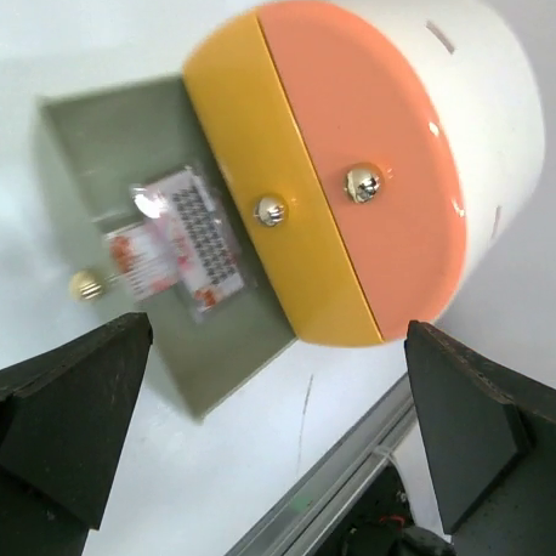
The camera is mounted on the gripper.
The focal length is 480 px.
Prompt: Which one are the fingertips closer to: the yellow drawer located at (230, 75) or the shiny round knob located at (362, 180)?
Response: the shiny round knob

